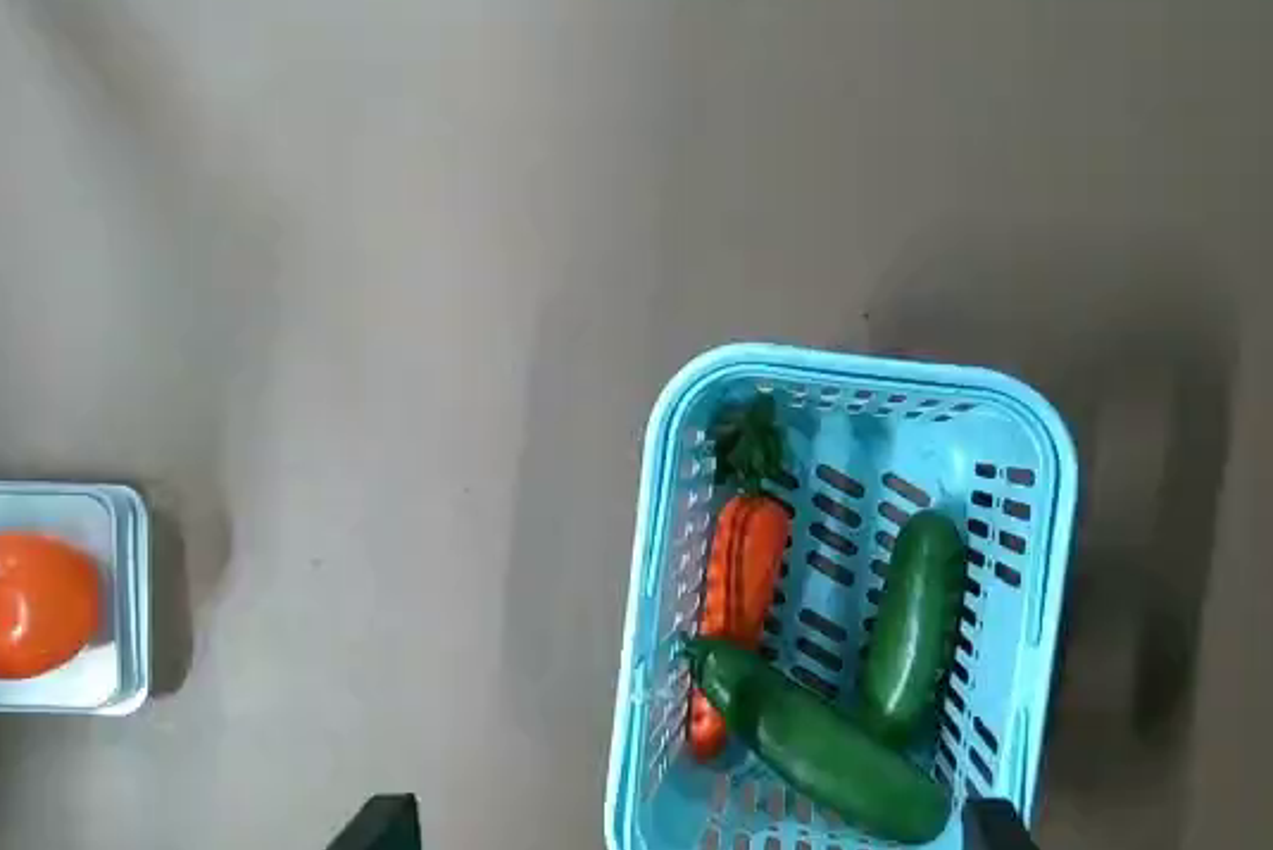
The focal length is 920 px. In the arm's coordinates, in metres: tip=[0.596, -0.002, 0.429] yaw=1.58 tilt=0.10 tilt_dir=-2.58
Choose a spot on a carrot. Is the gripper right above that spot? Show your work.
Carrot: pixel (741, 572)
Where the gripper would land: (771, 556)
Gap right in the image ~ -0.018 m
Gap up in the image ~ -0.009 m
Image right, in the arm's axes = (cos(yaw), sin(yaw)) = (cos(1.58), sin(1.58)) = (-0.009, 1.000)
Image up, in the arm's axes = (-sin(yaw), cos(yaw)) = (-1.000, -0.009)
Move = gap right * image right + gap up * image up = -0.018 * (-0.009, 1.000) + (-0.009) * (-1.000, -0.009) = (0.009, -0.018) m
New position = tip + move = (0.596, -0.002) + (0.009, -0.018) = (0.605, -0.020) m
Length of the move = sqrt(0.009**2 + (-0.018)**2) = 0.02012 m
Lined up (within 0.02 m)? 0.02012 >= 0.02, so no
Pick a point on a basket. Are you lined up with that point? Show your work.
Basket: pixel (853, 372)
Where the gripper would land: (771, 556)
Gap right in the image ~ 0.041 m
Gap up in the image ~ 0.097 m
Image right, in the arm's axes = (cos(yaw), sin(yaw)) = (cos(1.58), sin(1.58)) = (-0.009, 1.000)
Image up, in the arm's axes = (-sin(yaw), cos(yaw)) = (-1.000, -0.009)
Move = gap right * image right + gap up * image up = 0.041 * (-0.009, 1.000) + 0.097 * (-1.000, -0.009) = (-0.097, 0.040) m
New position = tip + move = (0.596, -0.002) + (-0.097, 0.040) = (0.499, 0.038) m
Length of the move = sqrt((-0.097)**2 + 0.040**2) = 0.105 m
Lined up (within 0.02 m)? 0.105 >= 0.02, so no
